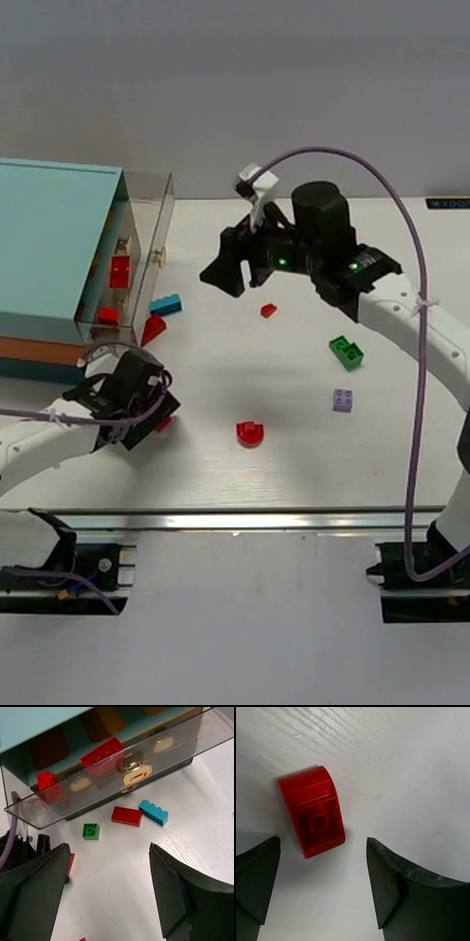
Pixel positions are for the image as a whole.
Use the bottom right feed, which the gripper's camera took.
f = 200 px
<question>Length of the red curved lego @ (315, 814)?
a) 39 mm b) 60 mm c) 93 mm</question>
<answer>b</answer>
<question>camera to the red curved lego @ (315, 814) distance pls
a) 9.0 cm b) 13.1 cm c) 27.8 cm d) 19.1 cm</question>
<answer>b</answer>
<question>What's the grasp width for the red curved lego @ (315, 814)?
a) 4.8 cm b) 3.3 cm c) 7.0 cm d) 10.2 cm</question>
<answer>b</answer>
